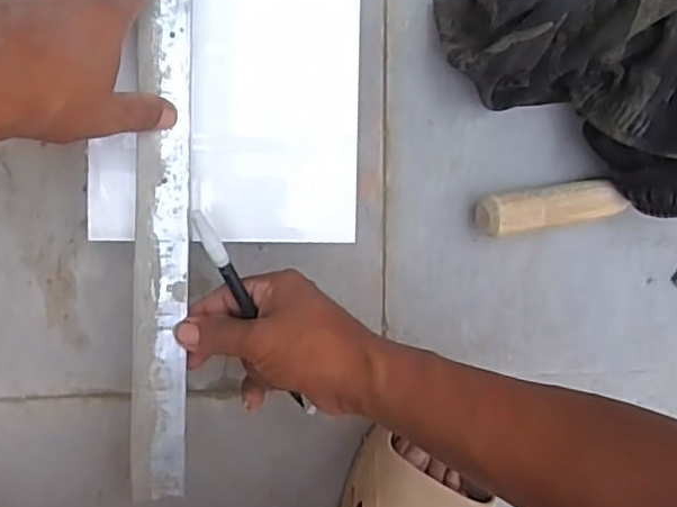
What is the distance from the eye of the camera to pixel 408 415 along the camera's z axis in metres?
0.36

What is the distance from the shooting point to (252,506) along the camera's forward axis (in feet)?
1.70

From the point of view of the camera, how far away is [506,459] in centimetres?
32.7

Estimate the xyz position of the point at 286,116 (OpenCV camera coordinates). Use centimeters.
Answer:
(-3.7, -9.4, 43.6)

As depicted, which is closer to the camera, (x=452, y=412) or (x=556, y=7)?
(x=452, y=412)

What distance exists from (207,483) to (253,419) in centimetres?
6.0

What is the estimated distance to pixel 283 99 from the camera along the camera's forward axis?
1.429 ft

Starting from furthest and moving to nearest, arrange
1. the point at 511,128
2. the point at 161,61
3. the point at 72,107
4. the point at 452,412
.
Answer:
the point at 511,128 → the point at 161,61 → the point at 452,412 → the point at 72,107

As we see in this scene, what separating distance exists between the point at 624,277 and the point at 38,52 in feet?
1.58

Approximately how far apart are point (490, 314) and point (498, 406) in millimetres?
219

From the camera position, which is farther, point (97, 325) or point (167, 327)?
point (97, 325)

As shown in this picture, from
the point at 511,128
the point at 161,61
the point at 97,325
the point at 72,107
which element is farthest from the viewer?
the point at 511,128

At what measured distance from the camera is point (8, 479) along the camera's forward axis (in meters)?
0.47

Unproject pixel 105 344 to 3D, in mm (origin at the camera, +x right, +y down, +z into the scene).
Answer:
(-178, 68, 482)

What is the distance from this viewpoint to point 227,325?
0.40 meters

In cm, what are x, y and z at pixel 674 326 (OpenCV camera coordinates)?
(28.0, 6.0, 57.8)

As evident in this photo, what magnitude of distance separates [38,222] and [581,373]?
0.45 meters

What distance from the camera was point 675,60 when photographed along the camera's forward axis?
0.46m

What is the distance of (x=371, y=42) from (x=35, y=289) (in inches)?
12.49

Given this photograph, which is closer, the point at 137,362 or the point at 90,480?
the point at 137,362

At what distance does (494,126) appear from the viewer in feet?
1.73

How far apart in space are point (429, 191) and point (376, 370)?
0.655 feet

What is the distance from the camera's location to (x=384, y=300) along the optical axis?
1.721 feet
